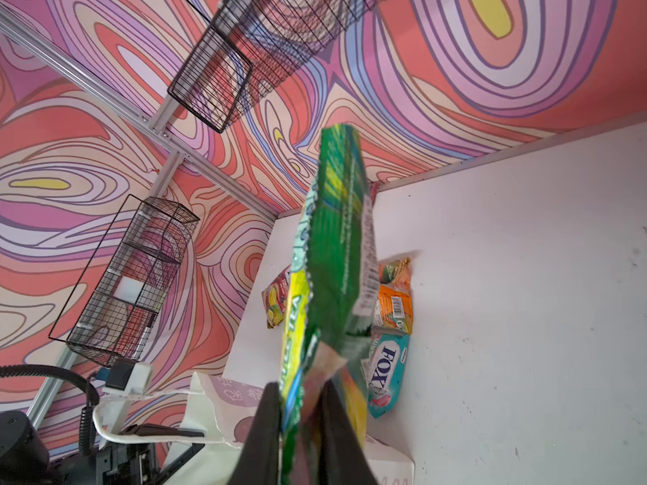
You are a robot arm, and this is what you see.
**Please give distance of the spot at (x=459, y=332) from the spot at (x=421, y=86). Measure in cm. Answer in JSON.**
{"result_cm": 37.9}

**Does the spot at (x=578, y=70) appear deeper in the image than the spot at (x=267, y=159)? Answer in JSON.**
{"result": false}

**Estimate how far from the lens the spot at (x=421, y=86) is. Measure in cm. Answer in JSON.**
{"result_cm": 48.0}

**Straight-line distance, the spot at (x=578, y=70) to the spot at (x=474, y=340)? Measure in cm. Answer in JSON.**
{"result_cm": 37.3}

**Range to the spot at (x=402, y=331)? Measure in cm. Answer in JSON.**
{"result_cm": 46.3}

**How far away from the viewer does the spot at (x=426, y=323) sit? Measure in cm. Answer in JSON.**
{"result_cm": 46.0}

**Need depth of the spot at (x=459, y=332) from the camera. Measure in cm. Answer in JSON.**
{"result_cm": 42.3}

